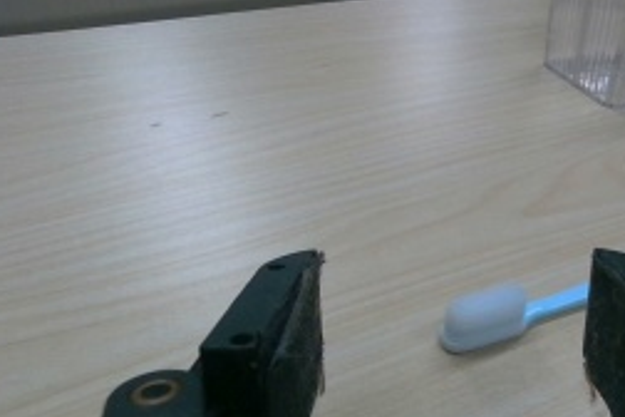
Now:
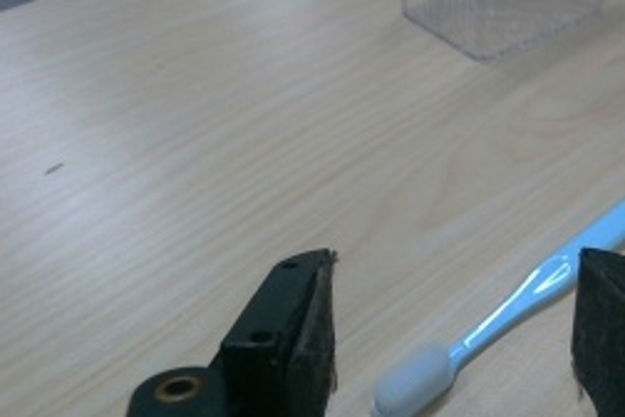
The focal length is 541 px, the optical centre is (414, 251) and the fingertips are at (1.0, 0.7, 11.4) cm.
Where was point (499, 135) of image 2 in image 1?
[614, 163]
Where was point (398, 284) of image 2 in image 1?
[489, 249]
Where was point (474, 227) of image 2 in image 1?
[573, 224]
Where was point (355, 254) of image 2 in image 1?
[454, 220]
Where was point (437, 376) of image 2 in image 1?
[511, 318]
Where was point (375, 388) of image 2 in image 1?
[449, 310]
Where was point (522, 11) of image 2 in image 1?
out of view
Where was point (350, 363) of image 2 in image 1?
[429, 298]
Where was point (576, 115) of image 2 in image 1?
out of view
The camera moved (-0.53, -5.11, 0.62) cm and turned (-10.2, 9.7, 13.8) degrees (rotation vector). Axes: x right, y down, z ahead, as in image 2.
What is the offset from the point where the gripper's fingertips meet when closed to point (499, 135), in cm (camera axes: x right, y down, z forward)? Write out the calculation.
Match in image 1: (614, 163)
Lens distortion: small
Without the rotation = (614, 163) rotated by (10.2, -9.7, -13.8) degrees = (485, 31)
Disparity in y = 31 - 135 = -104 px
Pixels from centre = 31 - 251 = -220 px
Depth = (focal length * move down - pixels from centre * move ahead) / disparity = (541 * (-5.11) - (-220) * 0.62) / (-104) = (-2764.51 - (-136.4)) / (-104) = -2628.11 / (-104) = 25.3 cm
Right of the camera = (x - centre x) * depth / focal length = (499 - 414) * 25.3 / 541 = 4.0 cm
Down from the camera = (y - centre y) * depth / focal length = (135 - 251) * 25.3 / 541 = -5.4 cm
From the fingertips = (right, down, depth) - fingertips = (4.0, -5.4, 25.3) - (1.0, 0.7, 11.4) = (3.0, -6.1, 13.9) cm
Would the fingertips close on that exact spot? no
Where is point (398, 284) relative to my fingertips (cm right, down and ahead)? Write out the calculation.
Match in image 1: (489, 249)
Lens distortion: small
Without the rotation = (489, 249) rotated by (10.2, -9.7, -13.8) degrees = (384, 146)
Disparity in y = 146 - 284 = -138 px
Pixels from centre = 146 - 251 = -105 px
Depth = (focal length * move down - pixels from centre * move ahead) / disparity = (541 * (-5.11) - (-105) * 0.62) / (-138) = (-2764.51 - (-65.1)) / (-138) = -2699.41 / (-138) = 19.6 cm
Right of the camera = (x - centre x) * depth / focal length = (398 - 414) * 19.6 / 541 = -0.6 cm
Down from the camera = (y - centre y) * depth / focal length = (284 - 251) * 19.6 / 541 = 1.2 cm
From the fingertips = (right, down, depth) - fingertips = (-0.6, 1.2, 19.6) - (1.0, 0.7, 11.4) = (-1.6, 0.5, 8.2) cm
Would the fingertips close on that exact spot? no
